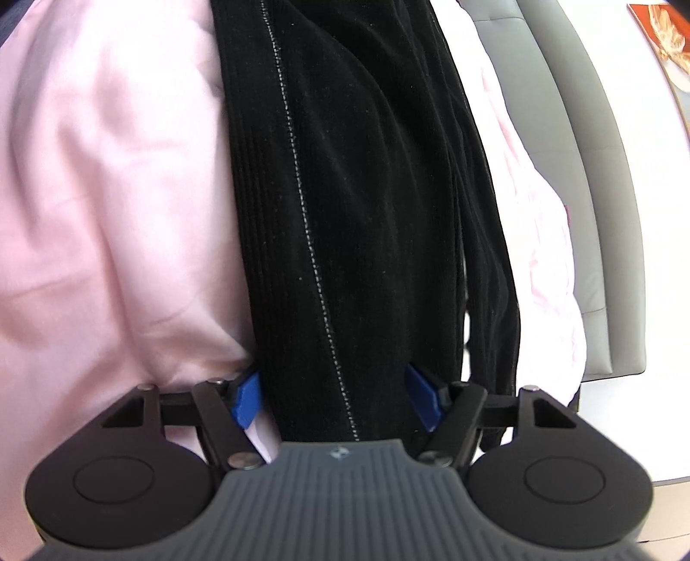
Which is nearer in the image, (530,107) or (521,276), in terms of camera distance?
(521,276)

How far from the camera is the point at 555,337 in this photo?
0.675 metres

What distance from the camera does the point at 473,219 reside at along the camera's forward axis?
0.260 metres

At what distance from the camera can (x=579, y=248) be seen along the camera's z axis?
921mm

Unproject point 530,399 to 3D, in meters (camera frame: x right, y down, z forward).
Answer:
(0.054, 0.031, 0.076)

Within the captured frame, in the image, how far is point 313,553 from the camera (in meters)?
0.034

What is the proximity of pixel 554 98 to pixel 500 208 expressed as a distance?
92.0cm

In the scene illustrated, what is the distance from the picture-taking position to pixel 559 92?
0.842 meters

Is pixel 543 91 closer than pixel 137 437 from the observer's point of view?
No

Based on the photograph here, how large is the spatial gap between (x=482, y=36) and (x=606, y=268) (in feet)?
3.339

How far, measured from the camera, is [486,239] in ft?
1.030

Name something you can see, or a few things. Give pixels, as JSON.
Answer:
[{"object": "pink bedcover", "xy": [108, 207]}]

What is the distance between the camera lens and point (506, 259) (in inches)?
13.90

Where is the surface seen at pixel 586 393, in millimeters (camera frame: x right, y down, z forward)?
(1096, 466, 1079)

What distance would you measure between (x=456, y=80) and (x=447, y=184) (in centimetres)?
27.3

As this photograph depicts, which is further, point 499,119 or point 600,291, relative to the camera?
point 600,291

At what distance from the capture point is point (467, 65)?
1.440 feet

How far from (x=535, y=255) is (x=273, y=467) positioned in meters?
0.694
